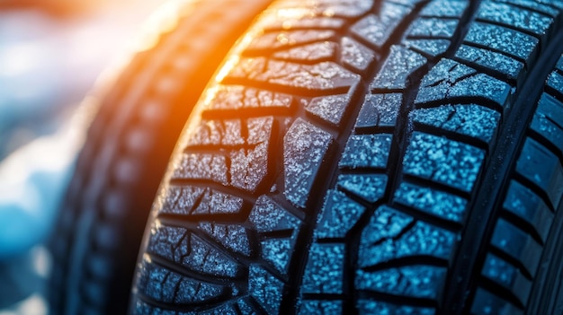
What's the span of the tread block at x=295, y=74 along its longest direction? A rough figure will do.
6 centimeters
